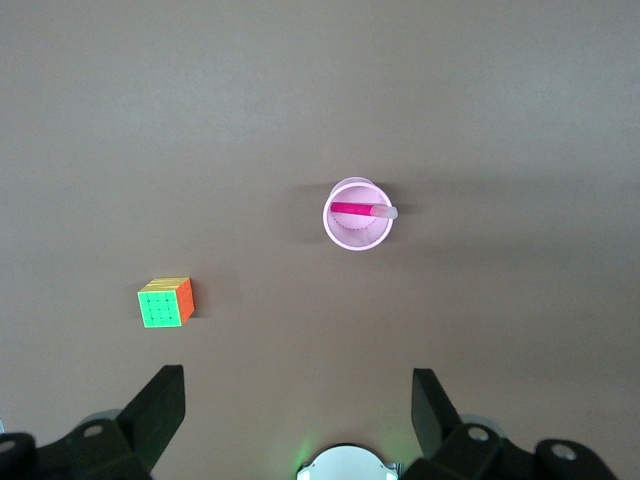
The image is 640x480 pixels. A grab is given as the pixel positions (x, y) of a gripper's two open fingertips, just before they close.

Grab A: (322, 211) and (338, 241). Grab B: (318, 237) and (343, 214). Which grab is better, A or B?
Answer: B

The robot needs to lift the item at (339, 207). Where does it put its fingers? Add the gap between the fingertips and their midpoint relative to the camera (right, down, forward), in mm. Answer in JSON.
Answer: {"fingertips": [[339, 177], [398, 208]], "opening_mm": 90, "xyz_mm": [62, -68, 517]}

